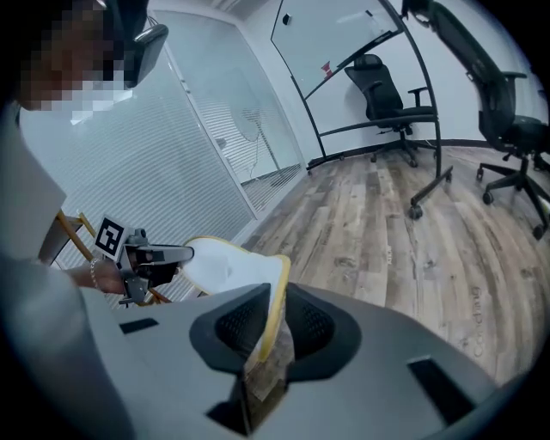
**For this image, is the camera closer to the spot at pixel (332, 269) or not, when compared with the spot at pixel (293, 195)? Answer yes or no.**
yes

**The spot at pixel (331, 142): more than 70 centimeters from the lens or not? Answer yes or no.**
yes

**Tell me how far into the scene the spot at pixel (161, 203) sits, measured from the camera. Give it in centimetres.**
52.2 centimeters

**Which object lies further away from the lens, the spot at pixel (245, 232) or the spot at pixel (168, 195)?**
the spot at pixel (245, 232)

